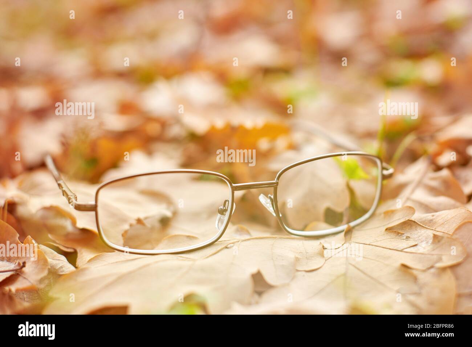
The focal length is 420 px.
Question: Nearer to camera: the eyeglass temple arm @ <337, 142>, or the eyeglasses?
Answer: The eyeglasses.

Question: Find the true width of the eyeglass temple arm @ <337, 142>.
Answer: 3 mm.

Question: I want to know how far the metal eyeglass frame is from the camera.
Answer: 167 mm.

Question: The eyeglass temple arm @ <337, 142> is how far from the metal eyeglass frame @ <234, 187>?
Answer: 74 mm.

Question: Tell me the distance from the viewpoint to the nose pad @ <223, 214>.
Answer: 163 mm.

